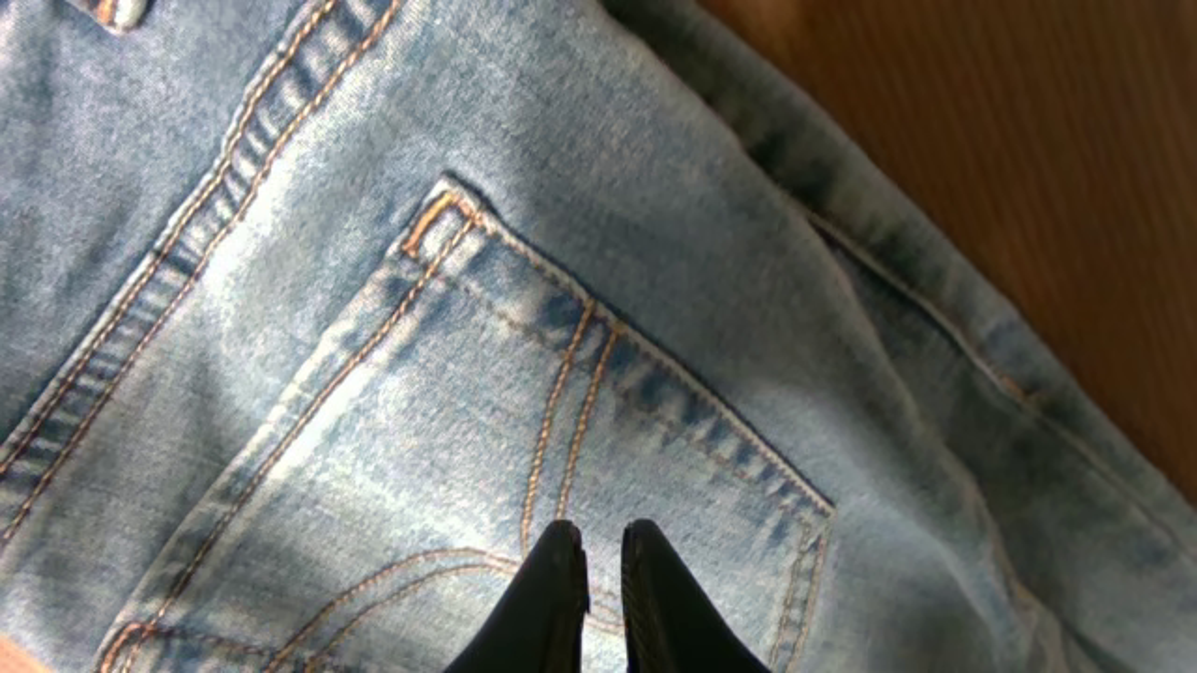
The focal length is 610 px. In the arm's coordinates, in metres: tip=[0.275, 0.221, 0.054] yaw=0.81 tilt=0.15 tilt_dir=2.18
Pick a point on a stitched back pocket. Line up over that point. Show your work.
Stitched back pocket: at (483, 414)
Where the gripper would land: (595, 459)
Error right in the image ≈ -0.022 m
Error up in the image ≈ 0.011 m
Image right, in the arm's axes = (cos(yaw), sin(yaw)) = (cos(0.81), sin(0.81)) = (0.689, 0.724)
Image up, in the arm's axes = (-sin(yaw), cos(yaw)) = (-0.724, 0.689)
Move = error right × image right + error up × image up = -0.022 × (0.689, 0.724) + 0.011 × (-0.724, 0.689) = (-0.023, -0.008) m
Goal = tip + move = (0.275, 0.221) + (-0.023, -0.008) = (0.252, 0.213) m
Length of the move = √((-0.023)² + (-0.008)²) = 0.024 m
Lined up already (within 0.02 m)? 0.024 ≥ 0.02, so no
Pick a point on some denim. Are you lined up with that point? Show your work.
Denim: at (472, 273)
Where the gripper would land: (595, 459)
Error right in the image ≈ -0.022 m
Error up in the image ≈ 0.040 m
Image right, in the arm's axes = (cos(yaw), sin(yaw)) = (cos(0.81), sin(0.81)) = (0.689, 0.724)
Image up, in the arm's axes = (-sin(yaw), cos(yaw)) = (-0.724, 0.689)
Move = error right × image right + error up × image up = -0.022 × (0.689, 0.724) + 0.040 × (-0.724, 0.689) = (-0.044, 0.012) m
Goal = tip + move = (0.275, 0.221) + (-0.044, 0.012) = (0.231, 0.233) m
Length of the move = √((-0.044)² + 0.012²) = 0.046 m
Lined up (within 0.02 m)? 0.046 ≥ 0.02, so no
